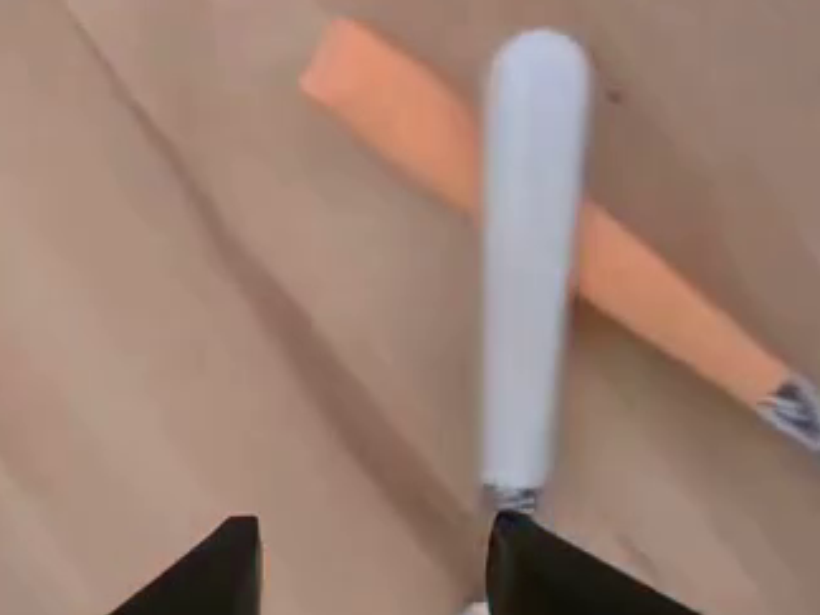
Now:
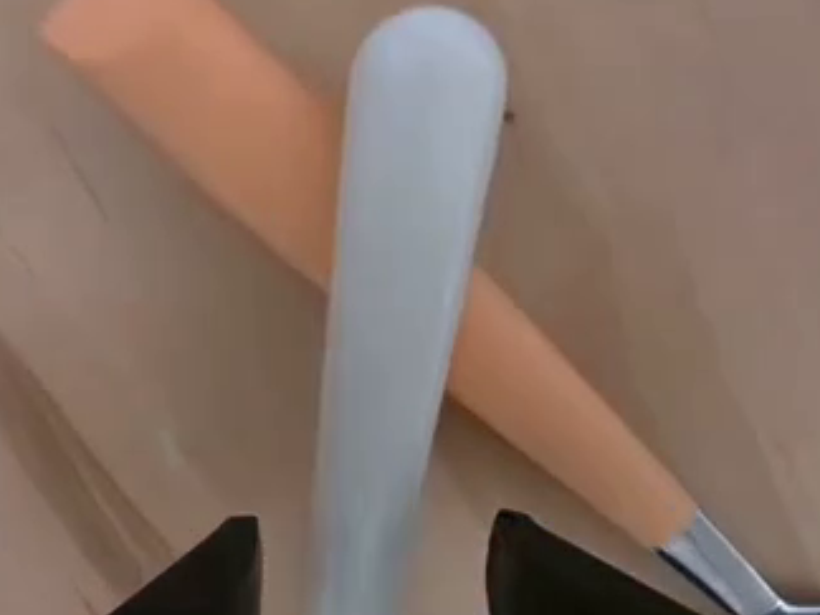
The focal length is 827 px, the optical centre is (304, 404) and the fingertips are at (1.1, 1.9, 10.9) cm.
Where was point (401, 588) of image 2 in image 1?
[550, 435]
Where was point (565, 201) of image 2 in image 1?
[673, 155]
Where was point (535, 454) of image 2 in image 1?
[660, 342]
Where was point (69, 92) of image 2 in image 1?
[319, 122]
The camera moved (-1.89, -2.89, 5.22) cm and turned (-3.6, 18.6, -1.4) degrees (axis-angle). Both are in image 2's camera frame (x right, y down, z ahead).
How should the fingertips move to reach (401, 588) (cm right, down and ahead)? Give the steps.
Same point in image 1: (550, 435)
Lens distortion: small
Corrected for the turn = (550, 435) rotated by (3.6, -18.6, 1.4) degrees = (274, 385)
Disparity in y = 385 − 588 = -203 px
Pixels from centre = 385 − 404 = -19 px
Depth = (focal length × move down − pixels from centre × move ahead) ÷ disparity = (827 × (-2.89) − (-19) × 5.22) ÷ (-203) = (-2390.03 − (-99.18)) ÷ (-203) = -2290.85 ÷ (-203) = 11.3 cm
Right of the camera = (x − centre x) × depth ÷ focal length = (401 − 304) × 11.3 ÷ 827 = 1.3 cm
Down from the camera = (y − centre y) × depth ÷ focal length = (588 − 404) × 11.3 ÷ 827 = 2.5 cm
Offset = (right, down, depth) − fingertips = (1.3, 2.5, 11.3) − (1.1, 1.9, 10.9) = (0.2, 0.6, 0.4) cm
Between the fingers? yes
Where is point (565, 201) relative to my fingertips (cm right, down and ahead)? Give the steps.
Same point in image 1: (673, 155)
Lens distortion: small
Corrected for the turn = (673, 155) rotated by (3.6, -18.6, 1.4) degrees = (393, 126)
Disparity in x = 393 − 565 = -172 px
Pixels from centre = 393 − 304 = 89 px
Depth = (focal length × move right − pixels from centre × move ahead) ÷ disparity = (827 × (-1.89) − 89 × 5.22) ÷ (-172) = (-1563.03 − 464.58) ÷ (-172) = -2027.61 ÷ (-172) = 11.8 cm
Right of the camera = (x − centre x) × depth ÷ focal length = (565 − 304) × 11.8 ÷ 827 = 3.7 cm
Down from the camera = (y − centre y) × depth ÷ focal length = (201 − 404) × 11.8 ÷ 827 = -2.9 cm
Offset = (right, down, depth) − fingertips = (3.7, -2.9, 11.8) − (1.1, 1.9, 10.9) = (2.6, -4.8, 0.9) cm
Between the fingers? no
